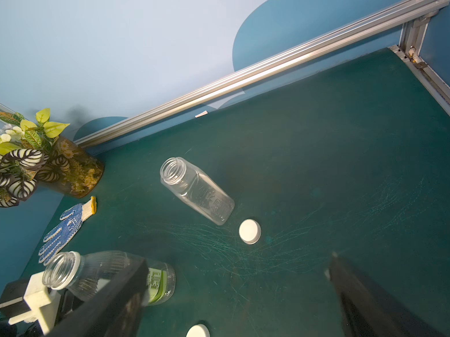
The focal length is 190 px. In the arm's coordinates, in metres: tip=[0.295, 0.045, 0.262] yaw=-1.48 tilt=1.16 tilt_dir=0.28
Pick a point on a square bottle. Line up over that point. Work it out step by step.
Square bottle: at (198, 191)
Going straight down, the gripper lands at: (311, 306)
Error right in the picture ≈ -0.130 m
Error up in the picture ≈ 0.139 m
Picture right, in the arm's axes = (cos(yaw), sin(yaw)) = (cos(-1.48), sin(-1.48)) = (0.091, -0.996)
Picture up, in the arm's axes = (-sin(yaw), cos(yaw)) = (0.996, 0.091)
Move = error right × picture right + error up × picture up = -0.130 × (0.091, -0.996) + 0.139 × (0.996, 0.091) = (0.127, 0.142) m
Target = tip + move = (0.295, 0.045) + (0.127, 0.142) = (0.422, 0.187) m
Length of the move = √(0.127² + 0.142²) = 0.191 m
Lined up before moving (within 0.02 m)? 0.191 ≥ 0.02, so no
